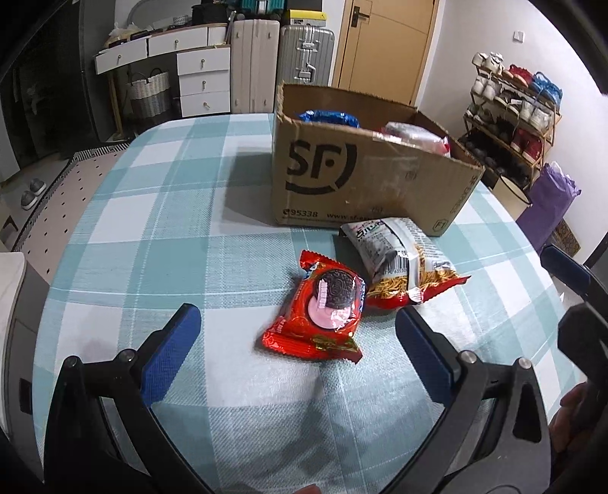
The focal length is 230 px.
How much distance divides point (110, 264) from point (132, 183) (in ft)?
0.433

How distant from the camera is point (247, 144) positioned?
0.328 metres

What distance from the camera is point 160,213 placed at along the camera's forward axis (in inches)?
8.49

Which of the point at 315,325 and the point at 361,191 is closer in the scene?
the point at 315,325

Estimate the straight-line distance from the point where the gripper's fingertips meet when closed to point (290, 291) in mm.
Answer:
46

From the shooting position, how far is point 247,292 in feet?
0.562

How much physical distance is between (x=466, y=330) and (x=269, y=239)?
20.4 cm

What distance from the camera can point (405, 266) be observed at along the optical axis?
0.486ft

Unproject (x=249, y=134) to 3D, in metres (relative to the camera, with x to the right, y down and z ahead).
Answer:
(-0.080, -0.171, 0.353)

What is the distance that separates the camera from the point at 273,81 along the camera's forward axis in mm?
1255

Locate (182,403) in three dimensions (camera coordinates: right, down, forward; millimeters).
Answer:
(-74, 105, 108)

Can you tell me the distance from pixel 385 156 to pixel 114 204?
294 mm

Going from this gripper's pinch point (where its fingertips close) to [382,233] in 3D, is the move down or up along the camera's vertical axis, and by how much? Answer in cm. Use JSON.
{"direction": "up", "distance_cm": 3.9}

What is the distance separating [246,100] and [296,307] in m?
1.559

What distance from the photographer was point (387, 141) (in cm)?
15.0

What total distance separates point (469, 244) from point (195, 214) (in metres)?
0.321

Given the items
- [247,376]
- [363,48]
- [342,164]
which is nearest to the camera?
[247,376]

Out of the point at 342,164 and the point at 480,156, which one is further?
the point at 480,156

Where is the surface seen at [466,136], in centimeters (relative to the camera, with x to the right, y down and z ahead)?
(124.0, -75.4, 126.8)

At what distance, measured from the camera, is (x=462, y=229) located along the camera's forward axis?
0.257 meters

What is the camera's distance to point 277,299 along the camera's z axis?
17.1 cm

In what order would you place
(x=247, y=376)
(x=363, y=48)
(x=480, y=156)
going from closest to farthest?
1. (x=247, y=376)
2. (x=480, y=156)
3. (x=363, y=48)

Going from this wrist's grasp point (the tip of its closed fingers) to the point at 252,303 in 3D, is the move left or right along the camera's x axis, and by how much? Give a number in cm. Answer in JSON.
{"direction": "left", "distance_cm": 3.3}

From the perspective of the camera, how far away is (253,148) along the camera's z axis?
1.059 feet

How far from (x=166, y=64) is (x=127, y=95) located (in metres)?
0.355

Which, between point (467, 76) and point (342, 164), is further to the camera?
point (467, 76)

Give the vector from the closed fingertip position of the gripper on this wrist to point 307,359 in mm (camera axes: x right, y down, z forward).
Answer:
(6, 46, 11)
